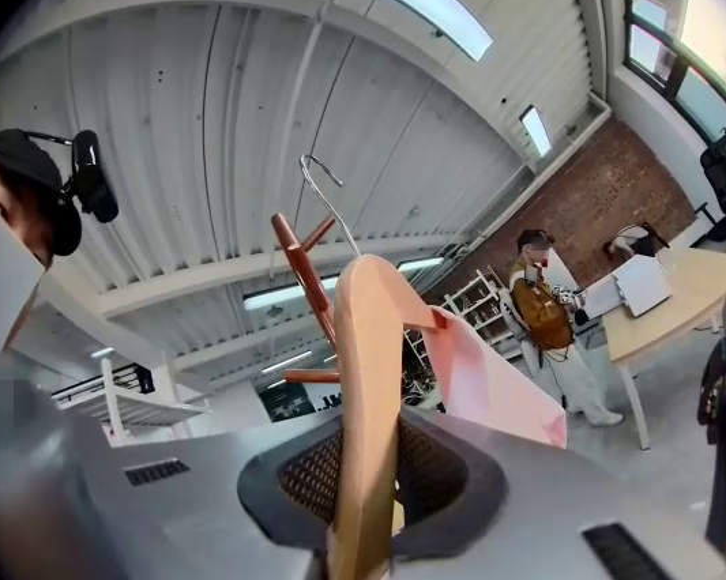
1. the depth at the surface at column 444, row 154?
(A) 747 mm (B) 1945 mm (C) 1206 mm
(B) 1945 mm
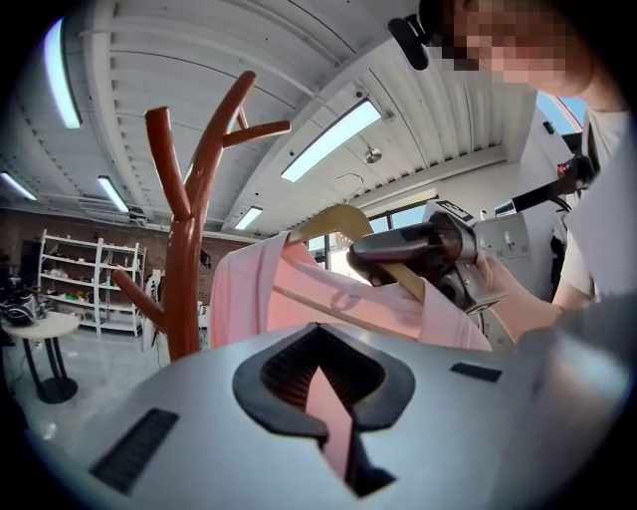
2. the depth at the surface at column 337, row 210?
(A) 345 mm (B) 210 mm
(B) 210 mm
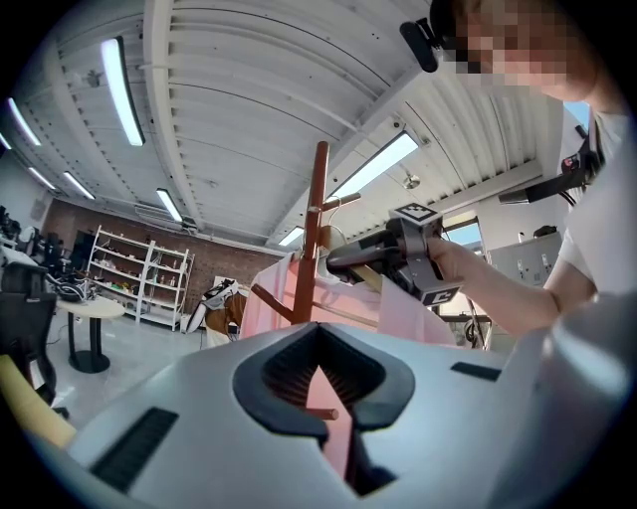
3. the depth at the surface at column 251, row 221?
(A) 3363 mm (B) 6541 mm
(A) 3363 mm
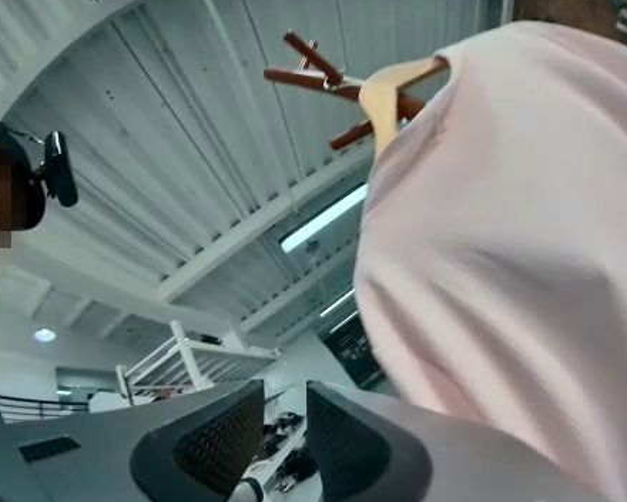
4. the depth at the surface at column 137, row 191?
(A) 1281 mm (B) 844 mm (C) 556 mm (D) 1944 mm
(A) 1281 mm
